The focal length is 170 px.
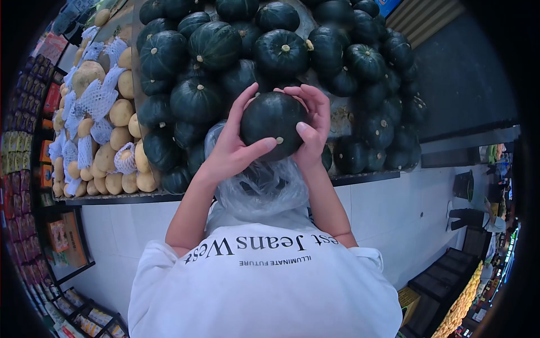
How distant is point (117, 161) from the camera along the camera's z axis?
308 mm

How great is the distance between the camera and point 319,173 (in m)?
0.273

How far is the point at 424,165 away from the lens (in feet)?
4.911

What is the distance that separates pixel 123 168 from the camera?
316mm

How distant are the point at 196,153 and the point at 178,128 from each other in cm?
6.4

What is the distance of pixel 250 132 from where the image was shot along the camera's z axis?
22.1 centimetres

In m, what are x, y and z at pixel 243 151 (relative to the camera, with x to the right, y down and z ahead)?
(-0.023, -0.035, 0.224)

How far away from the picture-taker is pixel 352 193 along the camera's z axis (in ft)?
4.590

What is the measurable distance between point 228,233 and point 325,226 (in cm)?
19.3

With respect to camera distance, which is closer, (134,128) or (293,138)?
(293,138)

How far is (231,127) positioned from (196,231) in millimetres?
203

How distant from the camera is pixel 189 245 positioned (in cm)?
28.3

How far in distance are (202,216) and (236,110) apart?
7.83 inches

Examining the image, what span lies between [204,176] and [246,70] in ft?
0.638

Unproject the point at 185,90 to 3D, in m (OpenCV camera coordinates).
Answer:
(-0.119, -0.138, 0.228)

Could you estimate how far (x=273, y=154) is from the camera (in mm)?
241

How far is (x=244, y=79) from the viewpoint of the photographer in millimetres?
259

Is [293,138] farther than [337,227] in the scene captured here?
No

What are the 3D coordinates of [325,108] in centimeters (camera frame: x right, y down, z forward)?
(8.8, -9.6, 21.2)

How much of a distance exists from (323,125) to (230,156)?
0.136 metres
